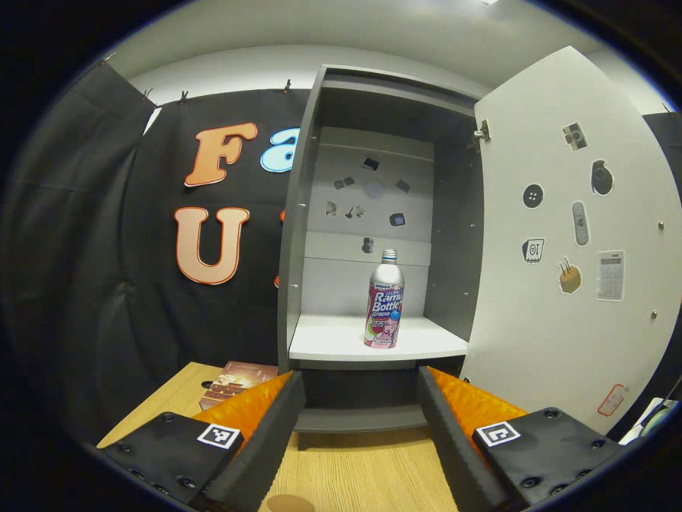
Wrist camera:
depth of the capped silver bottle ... 41 cm.
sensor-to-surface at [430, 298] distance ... 63 cm.
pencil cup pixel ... No pencil cup visible.
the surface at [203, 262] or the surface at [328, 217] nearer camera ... The surface at [328, 217].
